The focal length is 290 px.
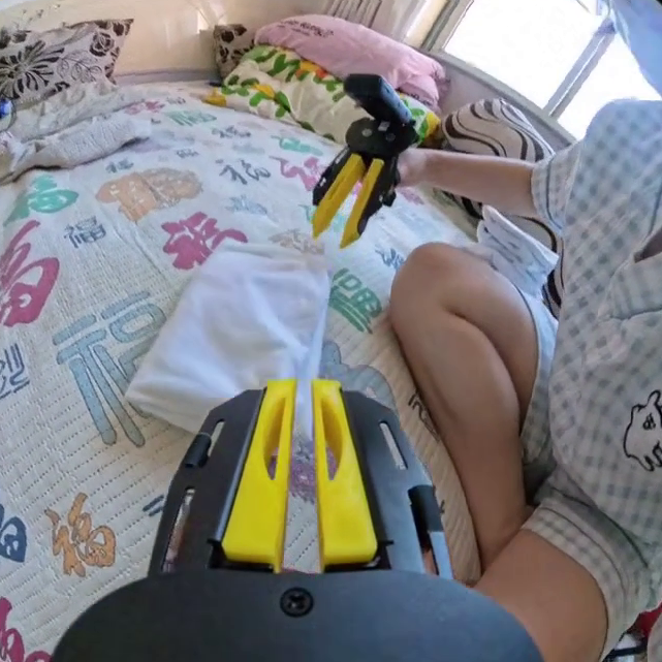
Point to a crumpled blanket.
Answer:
(53, 143)

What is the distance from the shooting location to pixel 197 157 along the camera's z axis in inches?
23.79

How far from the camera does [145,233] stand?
1.288 ft

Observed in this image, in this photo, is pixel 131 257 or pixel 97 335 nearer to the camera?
pixel 97 335

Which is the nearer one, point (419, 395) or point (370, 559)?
point (370, 559)

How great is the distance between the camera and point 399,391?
0.39 meters

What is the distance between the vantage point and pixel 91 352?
0.26m

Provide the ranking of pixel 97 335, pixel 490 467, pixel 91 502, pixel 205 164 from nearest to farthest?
pixel 91 502
pixel 97 335
pixel 490 467
pixel 205 164

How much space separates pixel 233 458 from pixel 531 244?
669mm

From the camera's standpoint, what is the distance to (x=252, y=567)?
0.167ft

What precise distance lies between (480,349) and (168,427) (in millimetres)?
381

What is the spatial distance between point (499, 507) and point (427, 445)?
0.498 ft

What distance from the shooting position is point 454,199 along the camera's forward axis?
117.3 cm

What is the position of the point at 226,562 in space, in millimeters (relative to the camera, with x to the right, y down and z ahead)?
(-24, 54, 51)

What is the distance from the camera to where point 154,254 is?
373 mm

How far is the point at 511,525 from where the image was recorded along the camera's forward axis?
31.1cm

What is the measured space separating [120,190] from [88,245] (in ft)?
0.60

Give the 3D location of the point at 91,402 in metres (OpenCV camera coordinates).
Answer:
(-0.246, 0.065, 0.226)
